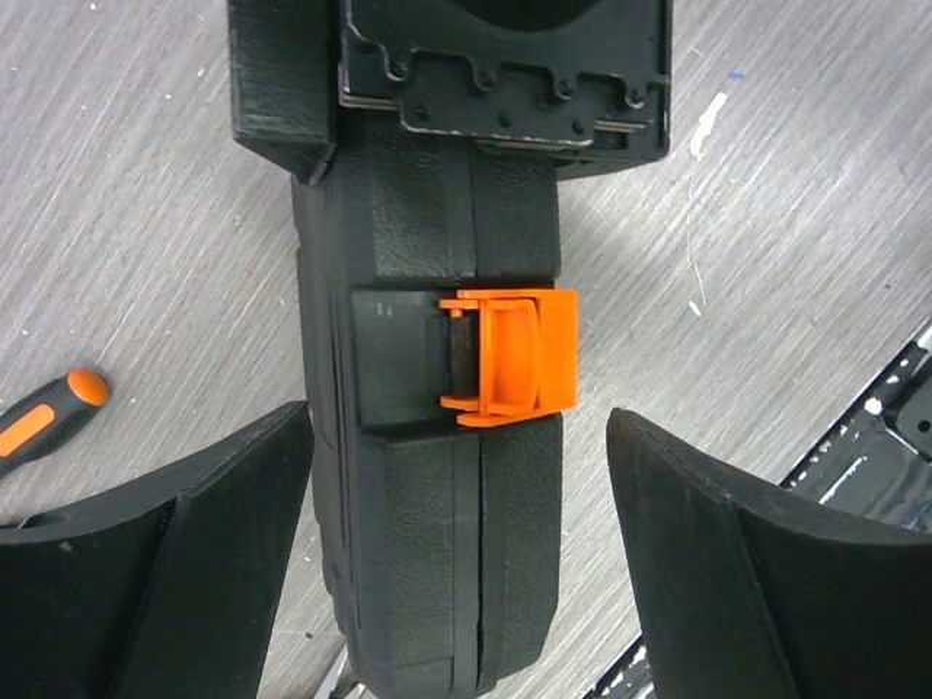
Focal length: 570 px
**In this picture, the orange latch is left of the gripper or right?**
That's right.

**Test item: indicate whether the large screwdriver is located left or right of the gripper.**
My answer: left.

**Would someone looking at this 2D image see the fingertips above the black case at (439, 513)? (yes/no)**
Yes.

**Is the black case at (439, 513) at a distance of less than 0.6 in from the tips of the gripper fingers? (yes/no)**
no

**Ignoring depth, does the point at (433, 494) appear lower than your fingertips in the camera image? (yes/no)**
Yes.

